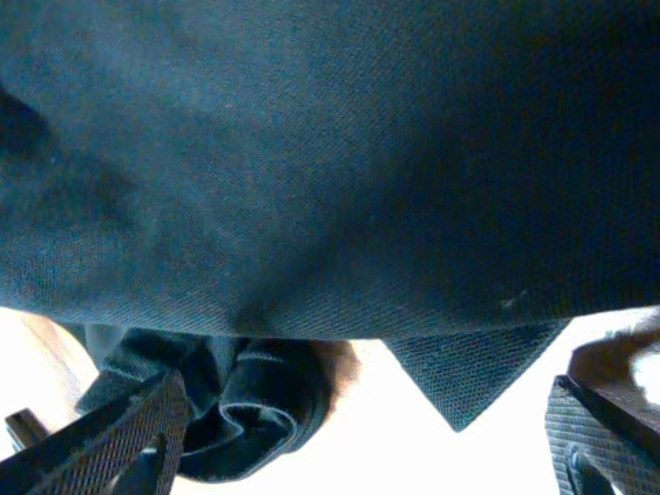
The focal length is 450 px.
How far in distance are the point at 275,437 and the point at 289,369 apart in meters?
0.03

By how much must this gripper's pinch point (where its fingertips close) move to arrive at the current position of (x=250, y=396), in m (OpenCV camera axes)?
(-0.031, 0.010, 0.041)

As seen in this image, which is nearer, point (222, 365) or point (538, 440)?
point (538, 440)

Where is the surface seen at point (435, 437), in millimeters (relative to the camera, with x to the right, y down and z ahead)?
(30, 54, 124)

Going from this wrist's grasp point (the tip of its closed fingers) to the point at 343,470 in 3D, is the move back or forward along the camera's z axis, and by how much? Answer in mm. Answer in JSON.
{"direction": "forward", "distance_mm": 62}

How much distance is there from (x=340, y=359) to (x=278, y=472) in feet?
0.25

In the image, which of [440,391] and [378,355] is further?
[378,355]

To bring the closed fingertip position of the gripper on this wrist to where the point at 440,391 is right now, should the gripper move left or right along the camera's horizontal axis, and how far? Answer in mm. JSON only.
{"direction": "right", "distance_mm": 17}

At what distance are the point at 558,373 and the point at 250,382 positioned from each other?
0.09 metres

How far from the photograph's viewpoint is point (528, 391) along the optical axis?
101 millimetres

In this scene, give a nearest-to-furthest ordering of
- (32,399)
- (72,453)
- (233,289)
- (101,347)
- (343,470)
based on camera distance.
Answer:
(72,453) → (233,289) → (343,470) → (101,347) → (32,399)

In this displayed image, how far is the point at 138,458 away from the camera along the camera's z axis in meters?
0.08

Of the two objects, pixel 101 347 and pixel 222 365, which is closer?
pixel 222 365

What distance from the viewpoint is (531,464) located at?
10.5 centimetres

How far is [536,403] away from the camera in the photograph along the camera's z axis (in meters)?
0.10

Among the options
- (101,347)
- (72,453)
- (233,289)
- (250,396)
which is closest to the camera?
(72,453)

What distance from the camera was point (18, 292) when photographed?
13.9cm

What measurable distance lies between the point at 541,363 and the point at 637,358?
0.78 inches

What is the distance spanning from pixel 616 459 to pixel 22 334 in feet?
1.64

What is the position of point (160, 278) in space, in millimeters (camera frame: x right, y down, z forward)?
(-44, 8, 122)

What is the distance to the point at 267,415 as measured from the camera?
0.524ft

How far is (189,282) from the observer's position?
0.12 metres

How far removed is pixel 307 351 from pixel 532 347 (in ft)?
0.26

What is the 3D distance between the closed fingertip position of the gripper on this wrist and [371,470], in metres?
0.07

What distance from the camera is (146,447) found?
3.14 inches

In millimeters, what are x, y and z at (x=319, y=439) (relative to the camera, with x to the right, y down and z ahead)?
(-3, 69, 161)

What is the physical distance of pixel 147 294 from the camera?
122 millimetres
